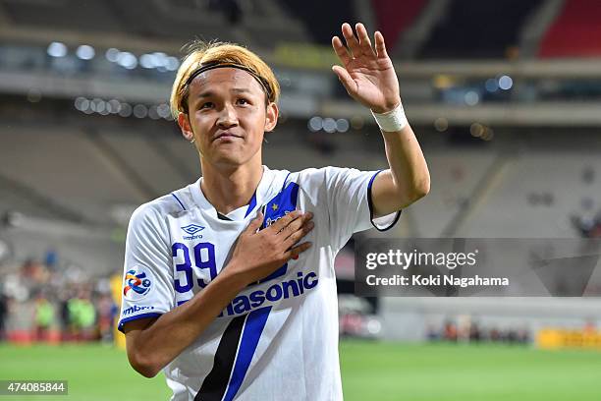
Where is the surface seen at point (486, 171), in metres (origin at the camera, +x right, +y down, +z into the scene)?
(6.07, -0.94, 27.33)

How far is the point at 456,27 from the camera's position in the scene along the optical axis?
2764 cm

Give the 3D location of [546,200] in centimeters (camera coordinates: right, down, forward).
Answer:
(734, 1, 2500)

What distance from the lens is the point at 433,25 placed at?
2733cm

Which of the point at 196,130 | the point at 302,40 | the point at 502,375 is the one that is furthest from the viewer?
the point at 302,40

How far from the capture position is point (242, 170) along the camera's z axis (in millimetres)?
2324

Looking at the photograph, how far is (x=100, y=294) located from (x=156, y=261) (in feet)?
62.6

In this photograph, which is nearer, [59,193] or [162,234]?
[162,234]

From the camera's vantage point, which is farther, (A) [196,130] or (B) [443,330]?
(B) [443,330]

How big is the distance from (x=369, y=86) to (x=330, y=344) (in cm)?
69

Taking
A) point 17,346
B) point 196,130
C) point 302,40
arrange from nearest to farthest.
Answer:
1. point 196,130
2. point 17,346
3. point 302,40

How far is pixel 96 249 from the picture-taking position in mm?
23969

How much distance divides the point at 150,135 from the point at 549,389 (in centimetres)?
1978

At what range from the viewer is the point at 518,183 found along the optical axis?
2644 centimetres

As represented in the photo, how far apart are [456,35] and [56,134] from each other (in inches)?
537

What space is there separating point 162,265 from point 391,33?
2319 centimetres

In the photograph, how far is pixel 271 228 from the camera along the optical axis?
2232mm

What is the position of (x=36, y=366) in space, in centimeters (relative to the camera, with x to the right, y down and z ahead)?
(-366, 230, 1163)

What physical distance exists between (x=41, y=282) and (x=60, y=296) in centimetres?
98

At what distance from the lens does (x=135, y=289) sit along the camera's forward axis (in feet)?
7.47

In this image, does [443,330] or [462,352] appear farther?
[443,330]

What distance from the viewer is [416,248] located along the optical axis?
5238mm

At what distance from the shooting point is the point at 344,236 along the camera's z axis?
7.80 feet
